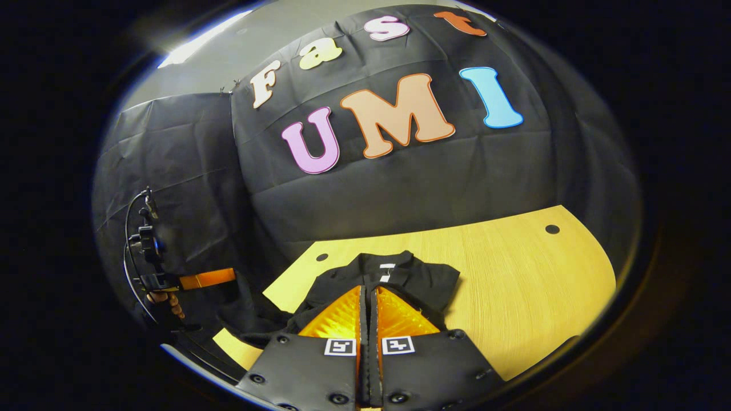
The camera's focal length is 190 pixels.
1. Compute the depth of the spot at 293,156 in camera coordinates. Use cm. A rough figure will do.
Approx. 83 cm
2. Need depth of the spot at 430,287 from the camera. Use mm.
Approx. 420 mm
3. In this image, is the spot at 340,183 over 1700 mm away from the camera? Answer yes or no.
No
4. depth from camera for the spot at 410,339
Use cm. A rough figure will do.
Approx. 7 cm
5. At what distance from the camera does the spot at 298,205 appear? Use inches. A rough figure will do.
Approx. 38 in
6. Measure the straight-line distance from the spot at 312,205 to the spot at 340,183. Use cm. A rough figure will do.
Approx. 21 cm
